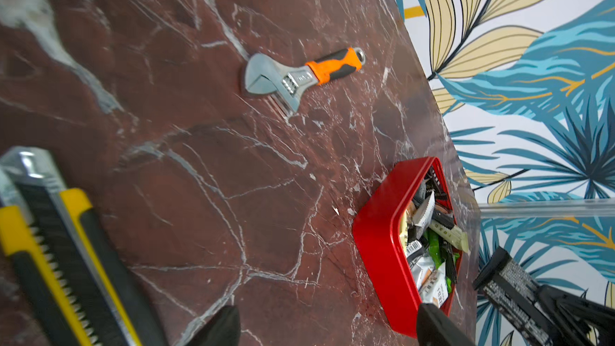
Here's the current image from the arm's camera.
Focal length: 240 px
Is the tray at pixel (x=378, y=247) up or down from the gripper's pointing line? down
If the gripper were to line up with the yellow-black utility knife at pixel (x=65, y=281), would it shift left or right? left
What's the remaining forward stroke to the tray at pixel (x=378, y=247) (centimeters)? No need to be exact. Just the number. 14
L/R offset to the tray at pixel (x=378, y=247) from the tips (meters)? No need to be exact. right 0.06
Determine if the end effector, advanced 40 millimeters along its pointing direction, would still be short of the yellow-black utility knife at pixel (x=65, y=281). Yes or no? No
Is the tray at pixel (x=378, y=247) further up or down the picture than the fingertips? Up
